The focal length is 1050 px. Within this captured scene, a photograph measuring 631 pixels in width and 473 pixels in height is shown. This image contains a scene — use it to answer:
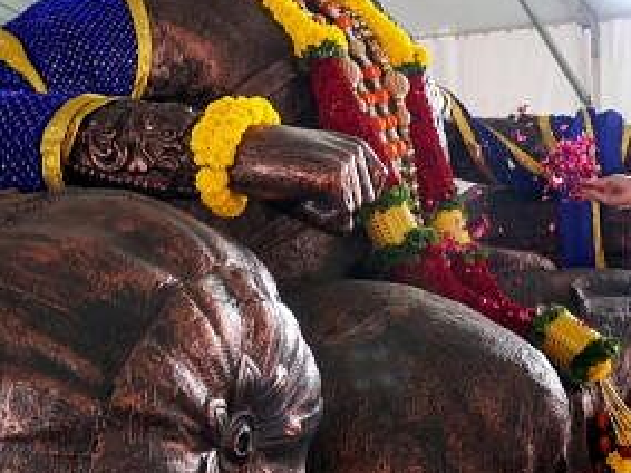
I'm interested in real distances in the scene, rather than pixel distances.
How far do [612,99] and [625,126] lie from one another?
578cm

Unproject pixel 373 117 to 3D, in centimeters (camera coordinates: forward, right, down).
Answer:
(161, 9, -18)

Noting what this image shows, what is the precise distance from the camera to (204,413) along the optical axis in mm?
889

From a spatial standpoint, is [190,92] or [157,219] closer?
[157,219]

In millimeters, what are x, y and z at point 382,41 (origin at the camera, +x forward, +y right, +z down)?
(1855, 119, -347)

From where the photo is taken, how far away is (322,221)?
1270 mm

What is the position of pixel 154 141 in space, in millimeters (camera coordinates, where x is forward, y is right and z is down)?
(1171, -179, -106)

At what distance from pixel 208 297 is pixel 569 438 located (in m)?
0.66

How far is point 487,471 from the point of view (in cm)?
122

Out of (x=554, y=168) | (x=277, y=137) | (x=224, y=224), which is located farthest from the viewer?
(x=554, y=168)

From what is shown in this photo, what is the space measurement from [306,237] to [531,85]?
22.5 ft

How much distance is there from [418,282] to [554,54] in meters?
6.28

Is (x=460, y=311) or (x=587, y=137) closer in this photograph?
(x=460, y=311)

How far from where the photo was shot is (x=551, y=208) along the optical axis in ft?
7.47

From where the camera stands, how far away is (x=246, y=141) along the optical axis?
3.83ft

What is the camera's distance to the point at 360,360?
1.27 meters

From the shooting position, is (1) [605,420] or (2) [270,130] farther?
(1) [605,420]

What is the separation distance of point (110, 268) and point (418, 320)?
0.51 m

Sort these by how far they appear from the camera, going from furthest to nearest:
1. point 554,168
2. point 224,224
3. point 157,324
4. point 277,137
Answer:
point 554,168, point 224,224, point 277,137, point 157,324

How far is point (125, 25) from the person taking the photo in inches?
60.1

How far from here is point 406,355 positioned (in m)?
1.27

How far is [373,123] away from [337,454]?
21.8 inches

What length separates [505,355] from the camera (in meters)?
1.28
